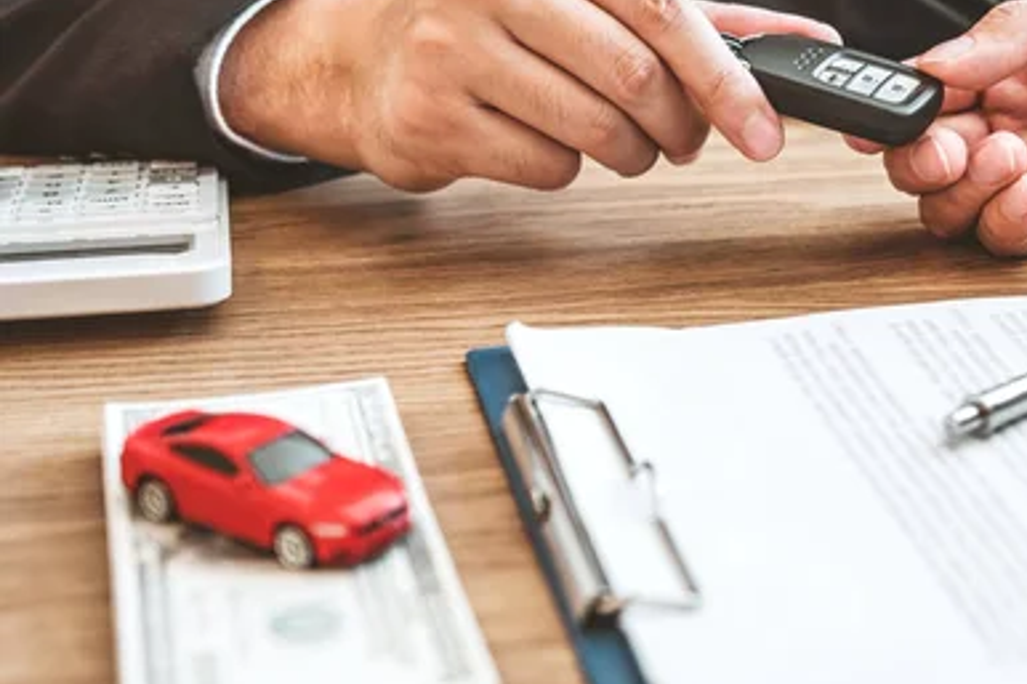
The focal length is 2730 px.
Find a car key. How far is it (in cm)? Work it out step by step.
Location: (842, 86)
Opposite edges: (722, 35), (935, 118)
Apparent span = √((935 − 722)² + (118 − 35)²) = 229 px
True span ≈ 7.9 cm
Depth = focal length × true span ÷ apparent span = 2730 × 7.9 ÷ 229 = 94.2 cm
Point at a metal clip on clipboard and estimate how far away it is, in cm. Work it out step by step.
Location: (570, 517)
Opposite edges: (522, 395), (637, 605)
Apparent span = √((637 − 522)² + (605 − 395)²) = 239 px
True span ≈ 6.7 cm
Depth = focal length × true span ÷ apparent span = 2730 × 6.7 ÷ 239 = 76.5 cm
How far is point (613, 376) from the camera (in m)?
0.851
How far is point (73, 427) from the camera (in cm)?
83.1
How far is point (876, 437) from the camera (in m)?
0.818
